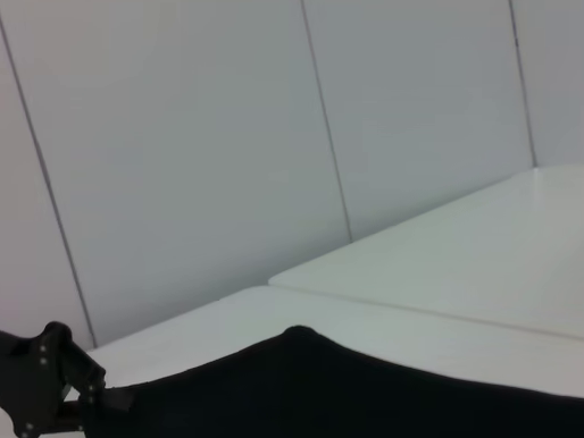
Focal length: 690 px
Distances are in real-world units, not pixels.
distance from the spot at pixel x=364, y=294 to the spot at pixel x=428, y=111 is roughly 17.7 in
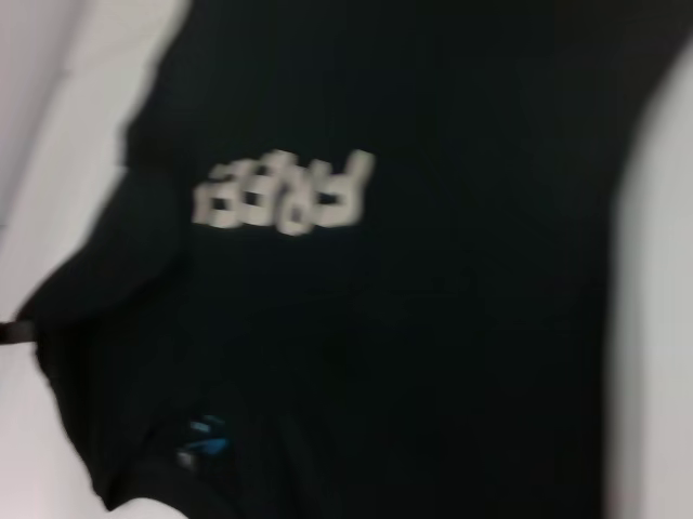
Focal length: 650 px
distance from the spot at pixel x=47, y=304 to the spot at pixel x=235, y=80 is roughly 10.4 in
